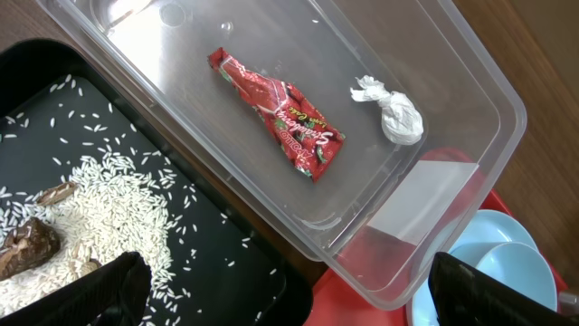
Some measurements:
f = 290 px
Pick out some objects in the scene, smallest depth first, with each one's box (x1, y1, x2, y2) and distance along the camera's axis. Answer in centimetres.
brown dried leaf: [36, 182, 77, 206]; 21.0 cm
black tray: [0, 40, 312, 325]; 24.7 cm
clear plastic container: [39, 0, 526, 310]; 25.9 cm
red candy wrapper: [209, 48, 345, 182]; 26.0 cm
crumpled white tissue: [350, 75, 423, 145]; 26.8 cm
light blue plate: [406, 210, 538, 326]; 32.5 cm
light blue cup: [451, 242, 557, 311]; 33.0 cm

